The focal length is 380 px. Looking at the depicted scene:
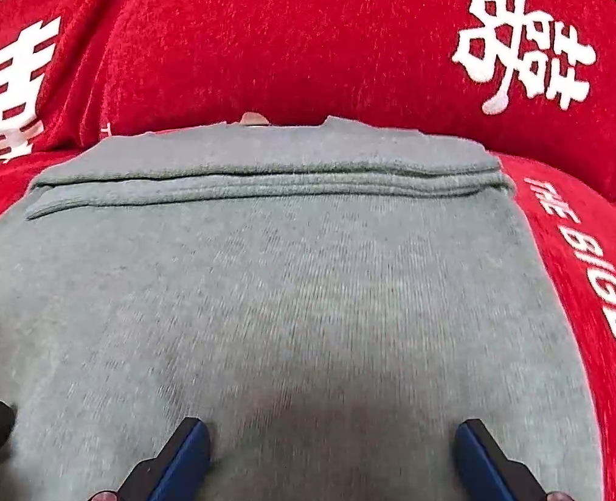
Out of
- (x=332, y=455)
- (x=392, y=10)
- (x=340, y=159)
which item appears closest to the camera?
(x=332, y=455)

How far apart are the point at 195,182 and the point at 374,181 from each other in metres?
0.118

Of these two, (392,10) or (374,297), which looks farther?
(392,10)

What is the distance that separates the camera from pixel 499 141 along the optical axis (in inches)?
16.85

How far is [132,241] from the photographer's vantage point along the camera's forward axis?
19.9 cm

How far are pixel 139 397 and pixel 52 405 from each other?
0.042 meters

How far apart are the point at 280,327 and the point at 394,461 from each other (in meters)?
0.067

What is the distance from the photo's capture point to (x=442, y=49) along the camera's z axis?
37.5 centimetres

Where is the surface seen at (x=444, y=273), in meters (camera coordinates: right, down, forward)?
(0.064, 0.009, 0.168)

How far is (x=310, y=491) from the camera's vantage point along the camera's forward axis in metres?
0.091

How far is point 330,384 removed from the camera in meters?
0.121

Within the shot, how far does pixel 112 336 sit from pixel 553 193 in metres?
0.367

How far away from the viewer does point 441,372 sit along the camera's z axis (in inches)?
4.83

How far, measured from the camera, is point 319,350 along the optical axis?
0.133 meters

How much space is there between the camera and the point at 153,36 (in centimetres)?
42.5

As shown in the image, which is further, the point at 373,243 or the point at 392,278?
the point at 373,243

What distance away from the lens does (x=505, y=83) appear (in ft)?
1.226

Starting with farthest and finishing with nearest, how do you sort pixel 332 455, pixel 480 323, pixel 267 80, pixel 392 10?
pixel 267 80
pixel 392 10
pixel 480 323
pixel 332 455

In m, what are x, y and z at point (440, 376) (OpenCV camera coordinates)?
(0.047, 0.044, 0.121)

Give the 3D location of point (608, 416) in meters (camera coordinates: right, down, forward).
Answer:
(0.122, 0.060, 0.104)

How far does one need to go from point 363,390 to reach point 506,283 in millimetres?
93

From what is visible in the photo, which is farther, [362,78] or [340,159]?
[362,78]

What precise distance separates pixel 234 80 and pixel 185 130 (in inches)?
3.44
